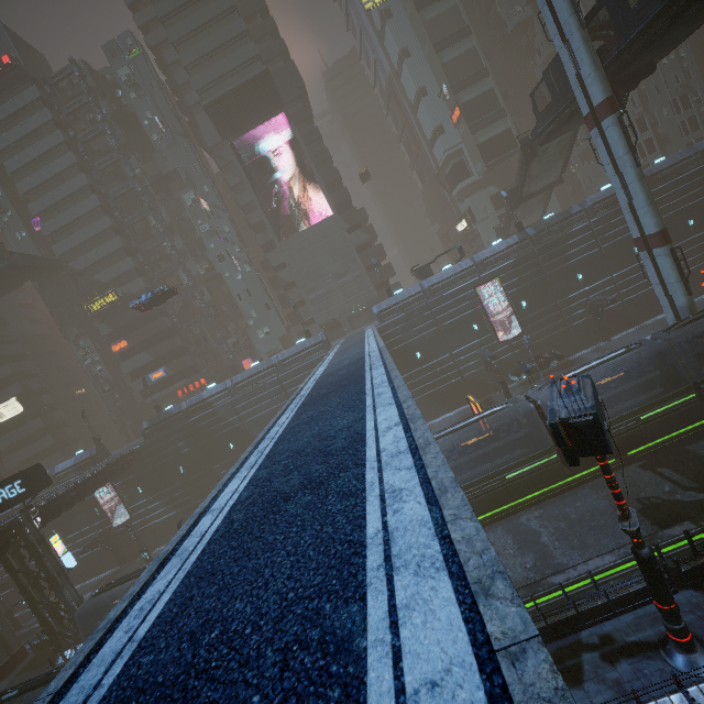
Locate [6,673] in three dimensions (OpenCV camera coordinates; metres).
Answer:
(-29.32, 27.26, 29.83)

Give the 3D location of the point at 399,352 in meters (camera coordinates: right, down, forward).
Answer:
(5.14, 0.06, 37.78)

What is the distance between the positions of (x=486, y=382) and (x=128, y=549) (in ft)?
152

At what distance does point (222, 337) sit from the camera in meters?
49.1

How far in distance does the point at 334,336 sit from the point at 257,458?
41272 millimetres

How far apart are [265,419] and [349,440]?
1361 inches

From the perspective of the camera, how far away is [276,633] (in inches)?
119

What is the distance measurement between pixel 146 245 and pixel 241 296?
49.8ft

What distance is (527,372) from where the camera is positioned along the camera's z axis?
25453mm

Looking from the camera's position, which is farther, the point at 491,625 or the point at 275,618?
the point at 275,618

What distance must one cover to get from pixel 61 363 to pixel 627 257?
82488mm

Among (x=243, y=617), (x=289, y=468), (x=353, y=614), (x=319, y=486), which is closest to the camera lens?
(x=353, y=614)

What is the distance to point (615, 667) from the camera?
1165 cm

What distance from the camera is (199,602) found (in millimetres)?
4027

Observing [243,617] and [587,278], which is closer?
[243,617]

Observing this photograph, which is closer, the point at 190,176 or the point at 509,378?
the point at 509,378

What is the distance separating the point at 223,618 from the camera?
3.54 metres

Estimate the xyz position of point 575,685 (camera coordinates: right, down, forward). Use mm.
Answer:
(7423, 11070, 11672)

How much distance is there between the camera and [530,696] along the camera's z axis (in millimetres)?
1775

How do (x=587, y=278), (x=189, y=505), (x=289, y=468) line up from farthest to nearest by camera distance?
1. (x=189, y=505)
2. (x=587, y=278)
3. (x=289, y=468)

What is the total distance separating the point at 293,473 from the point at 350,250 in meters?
43.9

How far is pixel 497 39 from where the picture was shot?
57688mm

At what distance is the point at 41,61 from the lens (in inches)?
1934
